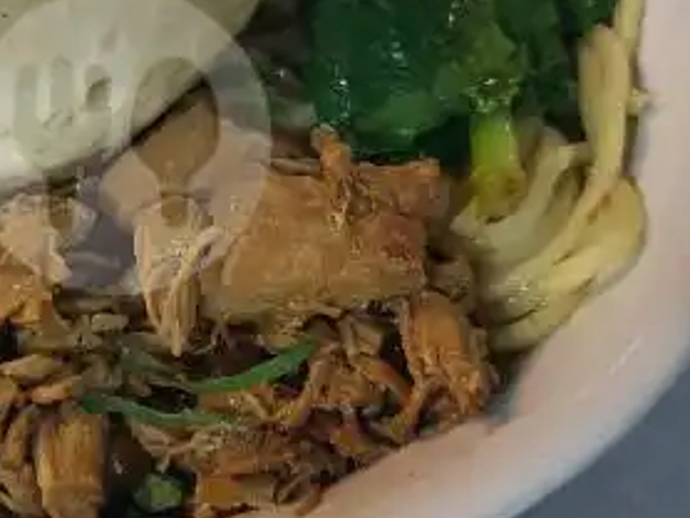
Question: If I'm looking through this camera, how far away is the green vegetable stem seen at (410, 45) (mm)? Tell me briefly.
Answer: 320 millimeters, roughly.

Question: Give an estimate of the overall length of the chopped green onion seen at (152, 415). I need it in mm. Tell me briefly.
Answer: 20 millimeters, roughly.

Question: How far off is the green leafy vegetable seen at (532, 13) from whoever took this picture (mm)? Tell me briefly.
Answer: Approximately 333 millimeters.

